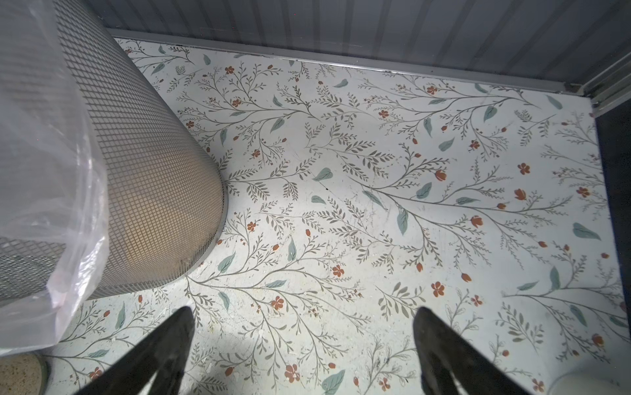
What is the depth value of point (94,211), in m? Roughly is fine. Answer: 0.12 meters
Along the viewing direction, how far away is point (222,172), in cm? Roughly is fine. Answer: 36 centimeters
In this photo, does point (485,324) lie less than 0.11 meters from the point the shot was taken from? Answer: No
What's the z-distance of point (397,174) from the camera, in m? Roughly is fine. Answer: 0.34 meters
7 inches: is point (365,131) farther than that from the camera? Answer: Yes
